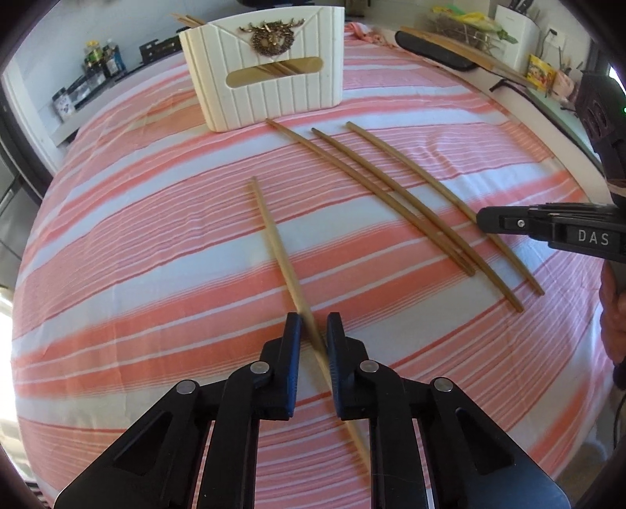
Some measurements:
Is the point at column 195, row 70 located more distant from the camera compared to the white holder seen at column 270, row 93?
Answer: nope
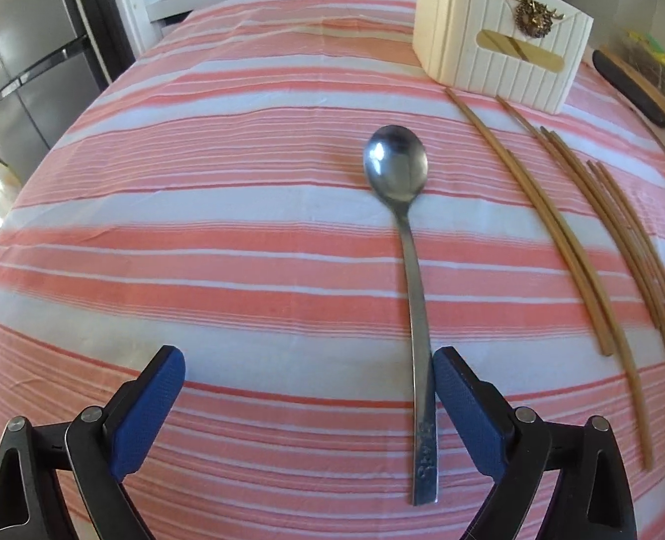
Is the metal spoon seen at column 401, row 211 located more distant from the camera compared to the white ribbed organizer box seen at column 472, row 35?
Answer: nope
